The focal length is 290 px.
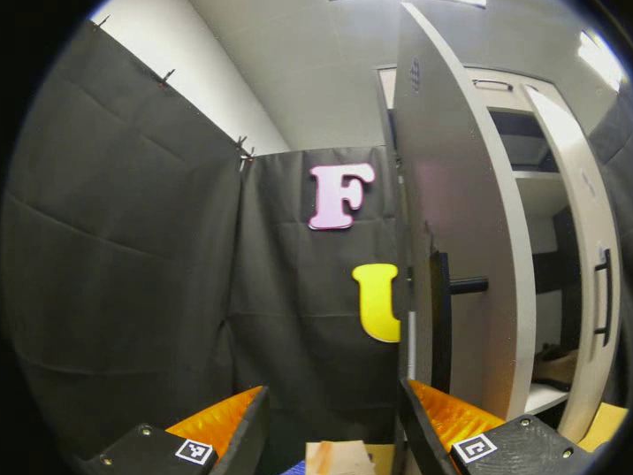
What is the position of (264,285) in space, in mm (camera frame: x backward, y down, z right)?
(-1180, 232, -224)

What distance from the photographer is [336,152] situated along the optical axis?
132.9 centimetres

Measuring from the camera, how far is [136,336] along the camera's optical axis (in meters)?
0.763

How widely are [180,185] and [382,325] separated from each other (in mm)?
1053

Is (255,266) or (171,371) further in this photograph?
(255,266)

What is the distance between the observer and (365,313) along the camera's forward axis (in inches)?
41.70

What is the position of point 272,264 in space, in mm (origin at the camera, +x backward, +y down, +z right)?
(-1204, 130, -190)

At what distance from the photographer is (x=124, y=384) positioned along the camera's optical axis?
64.7cm

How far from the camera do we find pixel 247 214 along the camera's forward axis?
129.5 centimetres

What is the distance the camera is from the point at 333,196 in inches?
49.72

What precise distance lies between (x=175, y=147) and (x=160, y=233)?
0.456m

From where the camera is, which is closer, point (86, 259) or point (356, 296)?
point (86, 259)

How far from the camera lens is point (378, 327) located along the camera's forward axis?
103.1 centimetres

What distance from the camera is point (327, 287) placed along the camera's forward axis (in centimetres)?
113.4

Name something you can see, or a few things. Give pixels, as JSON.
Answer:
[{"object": "low shelf", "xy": [538, 396]}, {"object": "shoe cabinet", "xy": [512, 193]}]

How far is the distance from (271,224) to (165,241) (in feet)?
1.582

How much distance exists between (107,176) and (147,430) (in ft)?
3.424
